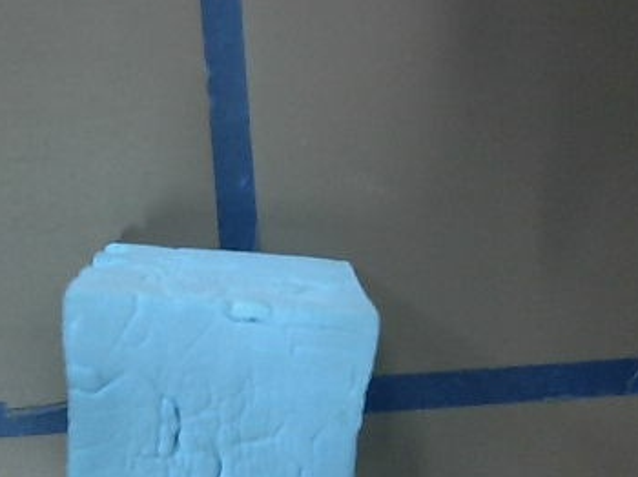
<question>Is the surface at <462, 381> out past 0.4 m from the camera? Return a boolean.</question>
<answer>false</answer>
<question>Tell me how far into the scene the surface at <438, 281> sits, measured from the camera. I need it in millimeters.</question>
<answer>The surface at <438, 281> sits about 218 mm away.</answer>
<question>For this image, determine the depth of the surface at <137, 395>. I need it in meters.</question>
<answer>Approximately 0.155 m.</answer>
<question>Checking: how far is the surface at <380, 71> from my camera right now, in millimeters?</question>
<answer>About 209 mm.</answer>
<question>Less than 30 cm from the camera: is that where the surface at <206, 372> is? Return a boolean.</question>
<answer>true</answer>
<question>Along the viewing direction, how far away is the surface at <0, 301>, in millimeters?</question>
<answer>I'd estimate 209 mm.</answer>
